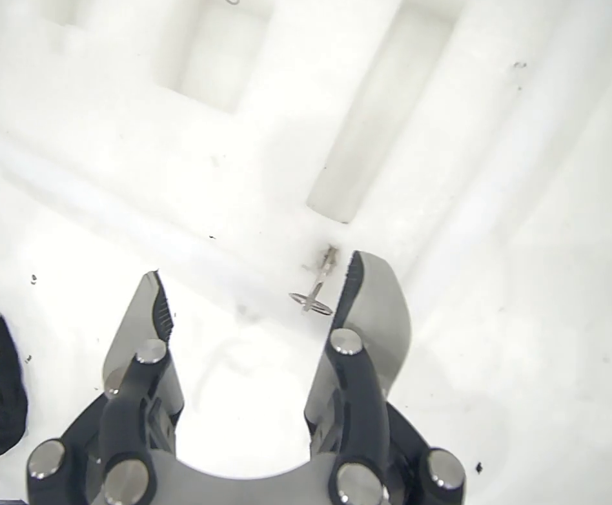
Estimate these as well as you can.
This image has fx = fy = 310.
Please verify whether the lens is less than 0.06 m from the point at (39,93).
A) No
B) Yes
A
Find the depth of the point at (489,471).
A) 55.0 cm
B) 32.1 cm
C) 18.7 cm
C
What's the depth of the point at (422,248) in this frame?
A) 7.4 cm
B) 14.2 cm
B
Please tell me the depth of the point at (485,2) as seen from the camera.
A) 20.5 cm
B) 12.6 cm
B
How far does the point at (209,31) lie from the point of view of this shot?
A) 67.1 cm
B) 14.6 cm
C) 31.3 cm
B
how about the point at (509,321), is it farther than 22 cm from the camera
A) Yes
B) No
B
